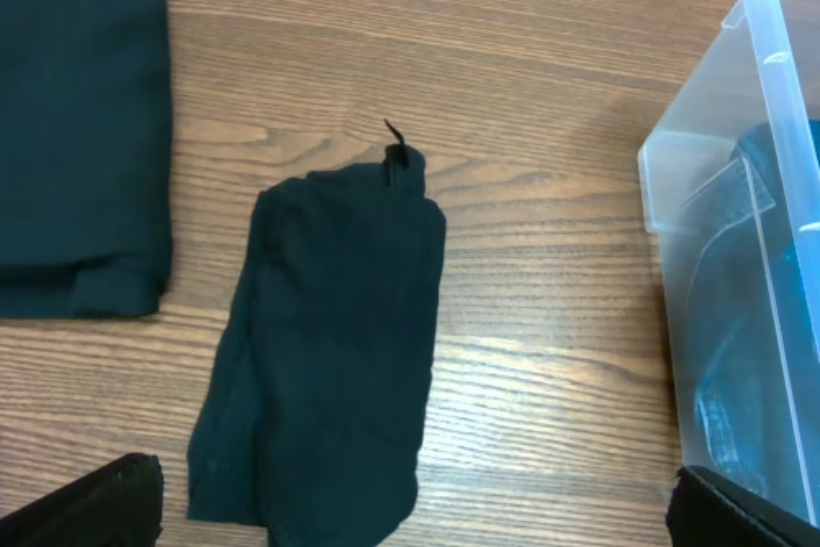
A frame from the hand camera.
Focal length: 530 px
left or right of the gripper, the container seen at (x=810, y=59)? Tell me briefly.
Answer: Right, I think.
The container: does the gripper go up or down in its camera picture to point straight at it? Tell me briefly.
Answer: Up, as the camera sees it.
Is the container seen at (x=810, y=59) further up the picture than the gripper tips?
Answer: Yes.
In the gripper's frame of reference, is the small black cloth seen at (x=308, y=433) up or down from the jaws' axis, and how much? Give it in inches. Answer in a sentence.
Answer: You'd move 3.6 inches down.
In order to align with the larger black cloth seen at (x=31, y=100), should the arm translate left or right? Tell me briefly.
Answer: Left, as far as I can tell.
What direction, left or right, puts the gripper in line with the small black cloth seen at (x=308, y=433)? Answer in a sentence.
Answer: That's left.
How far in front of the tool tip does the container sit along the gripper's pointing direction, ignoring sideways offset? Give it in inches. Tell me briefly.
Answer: 9.6 inches ahead.
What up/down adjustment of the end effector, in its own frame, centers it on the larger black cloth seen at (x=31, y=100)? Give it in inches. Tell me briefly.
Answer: Approximately 1.7 inches up.
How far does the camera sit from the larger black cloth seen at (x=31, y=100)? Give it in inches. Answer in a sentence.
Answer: The depth is 10.7 inches.
